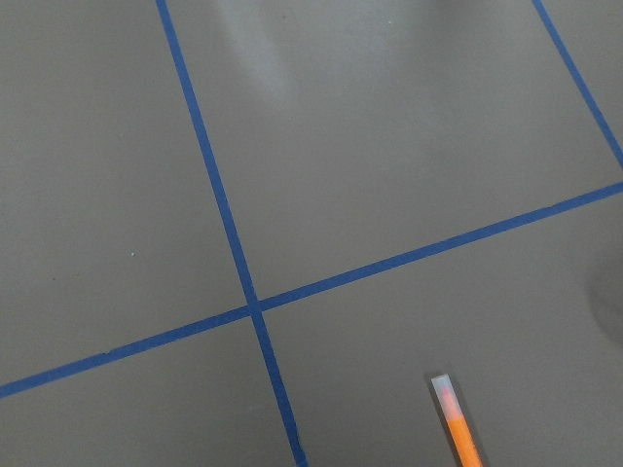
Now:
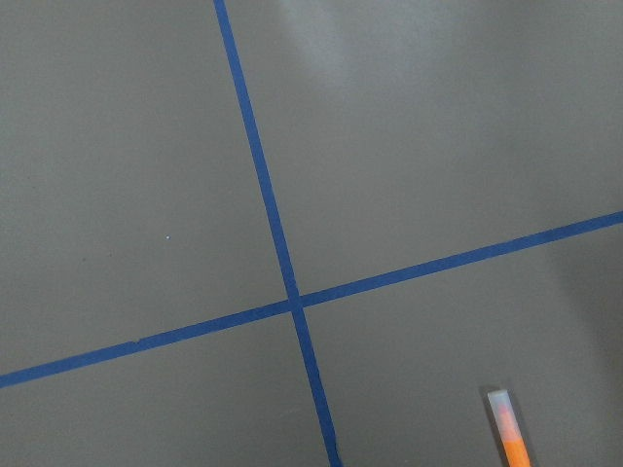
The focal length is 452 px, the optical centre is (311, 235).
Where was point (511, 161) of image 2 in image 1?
[442, 169]
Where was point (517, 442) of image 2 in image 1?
[459, 420]
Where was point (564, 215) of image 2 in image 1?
[491, 215]
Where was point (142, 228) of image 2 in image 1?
[108, 247]
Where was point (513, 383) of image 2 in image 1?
[453, 369]
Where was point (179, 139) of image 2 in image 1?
[140, 163]
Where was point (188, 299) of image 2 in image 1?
[154, 310]
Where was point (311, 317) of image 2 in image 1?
[270, 320]
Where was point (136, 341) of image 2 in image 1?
[106, 352]
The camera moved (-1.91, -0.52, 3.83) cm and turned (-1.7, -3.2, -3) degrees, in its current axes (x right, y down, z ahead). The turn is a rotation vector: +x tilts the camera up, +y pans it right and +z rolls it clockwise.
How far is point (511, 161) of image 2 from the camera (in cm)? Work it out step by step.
Same point in image 1: (442, 169)
Lens distortion: small
Without the rotation = (442, 169) rotated by (1.7, 3.2, 3) degrees = (474, 162)
Parallax in x = 474 - 511 = -37 px
Pixels from centre = 474 - 311 = 163 px
Depth = (focal length * move right - pixels from centre * move ahead) / parallax = (452 * (-1.91) - 163 * 3.83) / (-37) = (-863.32 - 624.29) / (-37) = -1487.61 / (-37) = 40.2 cm
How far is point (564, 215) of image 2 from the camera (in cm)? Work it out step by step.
Same point in image 1: (491, 215)
Lens distortion: small
Without the rotation = (491, 215) rotated by (1.7, 3.2, 3) degrees = (522, 211)
Parallax in x = 522 - 564 = -42 px
Pixels from centre = 522 - 311 = 211 px
Depth = (focal length * move right - pixels from centre * move ahead) / parallax = (452 * (-1.91) - 211 * 3.83) / (-42) = (-863.32 - 808.13) / (-42) = -1671.45 / (-42) = 39.8 cm
